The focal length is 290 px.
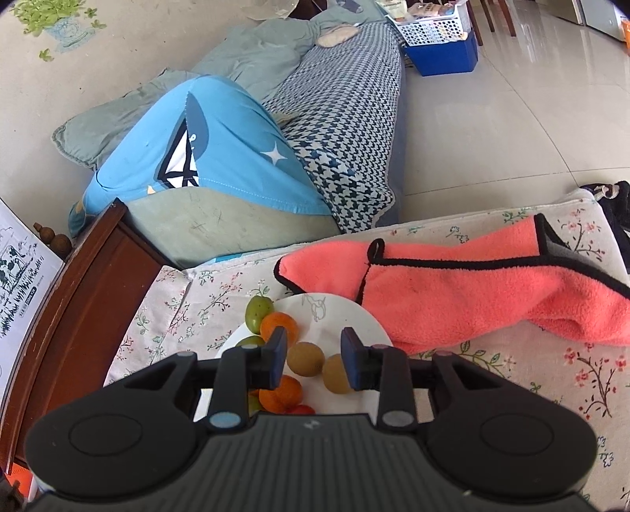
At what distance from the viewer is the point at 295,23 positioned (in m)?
1.24

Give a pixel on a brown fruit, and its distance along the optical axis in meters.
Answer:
(305,358), 0.216 meters

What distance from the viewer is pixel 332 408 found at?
0.640 ft

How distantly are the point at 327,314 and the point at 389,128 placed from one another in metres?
0.65

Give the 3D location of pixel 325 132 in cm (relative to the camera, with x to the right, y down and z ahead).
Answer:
(2.5, -21.5, 44.3)

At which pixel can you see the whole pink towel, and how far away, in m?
(473, 292), 0.162 m

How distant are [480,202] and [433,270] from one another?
1.969 feet

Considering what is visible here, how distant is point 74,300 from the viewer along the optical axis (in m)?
0.33

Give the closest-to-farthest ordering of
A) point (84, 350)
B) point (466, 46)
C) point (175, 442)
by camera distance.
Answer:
1. point (175, 442)
2. point (84, 350)
3. point (466, 46)

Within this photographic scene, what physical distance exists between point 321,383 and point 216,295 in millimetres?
225

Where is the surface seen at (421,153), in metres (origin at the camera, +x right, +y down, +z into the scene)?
(0.377, -0.382, 0.897)

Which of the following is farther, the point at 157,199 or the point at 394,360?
the point at 157,199

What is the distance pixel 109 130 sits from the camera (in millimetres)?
569

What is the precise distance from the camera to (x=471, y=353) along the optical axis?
176 mm

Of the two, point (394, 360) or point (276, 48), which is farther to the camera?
point (276, 48)

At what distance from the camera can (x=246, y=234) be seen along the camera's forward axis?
0.39 m

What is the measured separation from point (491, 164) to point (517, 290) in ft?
2.46

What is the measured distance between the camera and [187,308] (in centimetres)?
41.1

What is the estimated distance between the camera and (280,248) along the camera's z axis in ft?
1.23
